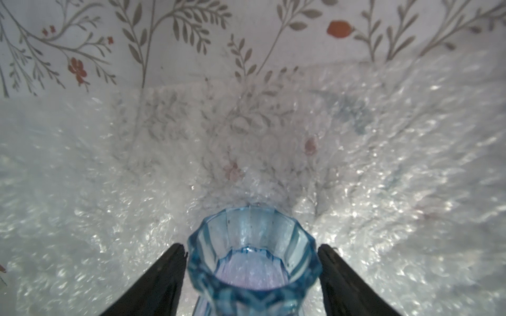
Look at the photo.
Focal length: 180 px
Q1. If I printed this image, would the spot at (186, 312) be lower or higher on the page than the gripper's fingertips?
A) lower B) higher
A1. A

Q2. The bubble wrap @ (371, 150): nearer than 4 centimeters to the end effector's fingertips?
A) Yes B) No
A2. B

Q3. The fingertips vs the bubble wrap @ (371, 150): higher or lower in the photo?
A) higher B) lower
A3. B

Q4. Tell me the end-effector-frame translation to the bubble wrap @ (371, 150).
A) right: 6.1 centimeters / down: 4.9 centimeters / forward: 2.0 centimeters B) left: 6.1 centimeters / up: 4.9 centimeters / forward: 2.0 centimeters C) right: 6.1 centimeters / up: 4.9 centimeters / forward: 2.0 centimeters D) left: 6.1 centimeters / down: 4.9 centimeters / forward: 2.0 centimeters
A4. C

